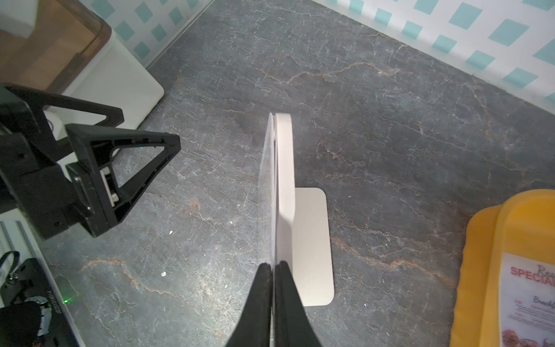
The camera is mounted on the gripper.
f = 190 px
Operator: How do I get my jaws over to the white menu holder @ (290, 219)? Need all three directions.
Robot: 0.7cm right, then 3.1cm up, then 0.4cm forward
